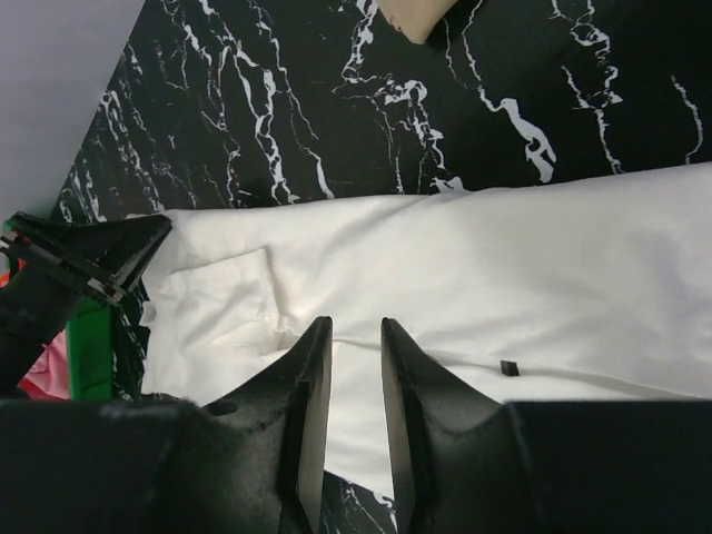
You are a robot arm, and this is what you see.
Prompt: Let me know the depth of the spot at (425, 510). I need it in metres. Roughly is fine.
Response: 0.07 m.

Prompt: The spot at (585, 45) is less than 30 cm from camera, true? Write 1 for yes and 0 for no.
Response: 1

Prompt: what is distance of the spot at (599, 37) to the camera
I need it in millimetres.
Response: 209 mm.

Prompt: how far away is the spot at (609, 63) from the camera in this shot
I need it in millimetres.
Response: 208 mm.

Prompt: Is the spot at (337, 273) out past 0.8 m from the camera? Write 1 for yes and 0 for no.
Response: 0

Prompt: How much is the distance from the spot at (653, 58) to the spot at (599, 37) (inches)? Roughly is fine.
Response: 1 in.

